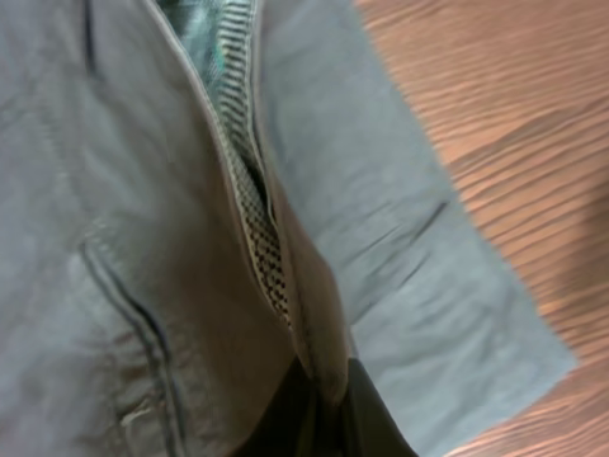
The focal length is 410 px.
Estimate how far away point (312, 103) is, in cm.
24.3
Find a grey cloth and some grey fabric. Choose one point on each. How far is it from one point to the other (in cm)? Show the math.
Grey cloth: at (113, 347), depth ≈ 22.6 cm
Grey fabric: at (464, 357), depth ≈ 26.5 cm
Difference in the image plane ≈ 20.7 cm
Depth difference = 26.5 − 22.6 = 3.9 cm
Total distance = √(difference in the image plane² + depth difference²) = √(20.7² + 3.9²) = 21.1 cm
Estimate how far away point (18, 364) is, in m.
0.22
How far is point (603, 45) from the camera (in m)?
0.27
